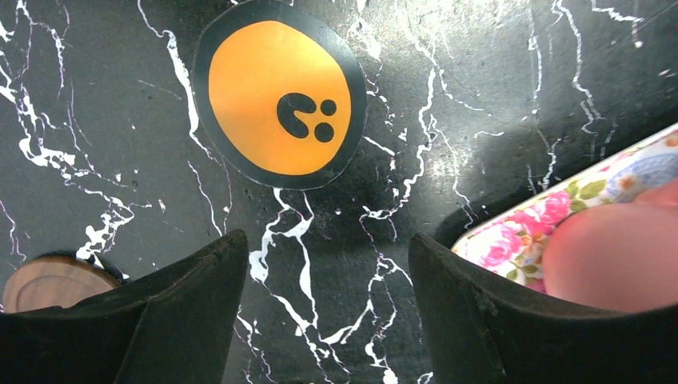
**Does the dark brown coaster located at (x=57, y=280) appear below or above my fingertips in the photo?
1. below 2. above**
1.

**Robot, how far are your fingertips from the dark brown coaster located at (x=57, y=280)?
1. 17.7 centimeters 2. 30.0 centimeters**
1.

